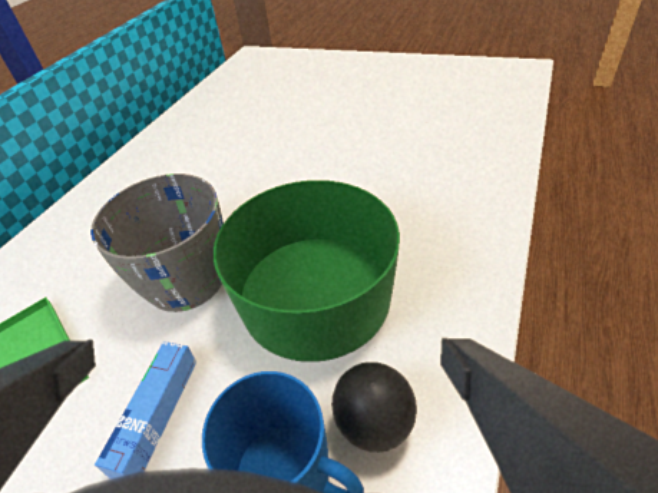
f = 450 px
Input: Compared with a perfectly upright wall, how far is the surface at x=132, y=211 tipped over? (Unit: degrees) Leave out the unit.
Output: 5
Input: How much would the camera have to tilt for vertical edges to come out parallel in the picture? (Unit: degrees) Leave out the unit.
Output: 45
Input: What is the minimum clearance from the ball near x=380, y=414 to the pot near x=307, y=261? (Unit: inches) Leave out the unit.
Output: 1.3
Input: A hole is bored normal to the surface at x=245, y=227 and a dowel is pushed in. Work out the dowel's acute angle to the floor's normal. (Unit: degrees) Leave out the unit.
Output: 85
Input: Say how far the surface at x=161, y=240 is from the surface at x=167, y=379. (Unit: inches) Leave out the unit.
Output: 7.5
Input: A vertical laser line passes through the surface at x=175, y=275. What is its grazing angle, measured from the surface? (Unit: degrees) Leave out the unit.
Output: 7
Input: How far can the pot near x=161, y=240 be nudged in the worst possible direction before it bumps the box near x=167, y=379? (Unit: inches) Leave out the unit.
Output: 1.8
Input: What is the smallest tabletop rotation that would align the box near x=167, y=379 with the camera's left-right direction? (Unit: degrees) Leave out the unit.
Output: 77
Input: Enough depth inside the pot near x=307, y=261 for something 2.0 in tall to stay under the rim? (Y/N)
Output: Y
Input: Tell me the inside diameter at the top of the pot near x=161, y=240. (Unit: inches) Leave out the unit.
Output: 4.8
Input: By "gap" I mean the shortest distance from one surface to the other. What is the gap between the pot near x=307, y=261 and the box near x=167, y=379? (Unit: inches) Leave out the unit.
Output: 2.2
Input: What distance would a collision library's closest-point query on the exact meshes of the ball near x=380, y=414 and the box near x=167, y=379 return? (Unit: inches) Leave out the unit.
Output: 5.7
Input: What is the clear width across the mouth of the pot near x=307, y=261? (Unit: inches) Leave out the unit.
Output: 6.7
